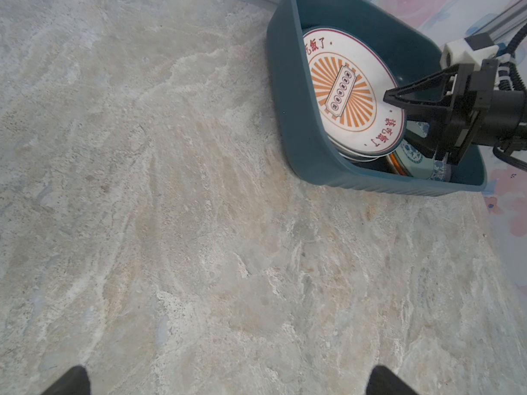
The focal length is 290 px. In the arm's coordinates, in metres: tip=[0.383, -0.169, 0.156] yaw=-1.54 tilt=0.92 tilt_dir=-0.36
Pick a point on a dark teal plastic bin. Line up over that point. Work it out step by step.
Dark teal plastic bin: pixel (317, 4)
Going straight down, the gripper lands at: (140, 355)
Error right in the picture ≈ 0.173 m
Error up in the picture ≈ 0.387 m
Picture right, in the arm's axes = (cos(yaw), sin(yaw)) = (cos(-1.54), sin(-1.54)) = (0.031, -1.000)
Picture up, in the arm's axes = (-sin(yaw), cos(yaw)) = (1.000, 0.031)
Move = error right · picture right + error up · picture up = 0.173 · (0.031, -1.000) + 0.387 · (1.000, 0.031) = (0.392, -0.161) m
New position = tip + move = (0.383, -0.169) + (0.392, -0.161) = (0.775, -0.330) m
Distance to move = √(0.392² + (-0.161)²) = 0.424 m
Lined up before moving (within 0.02 m)? 0.424 ≥ 0.02, so no
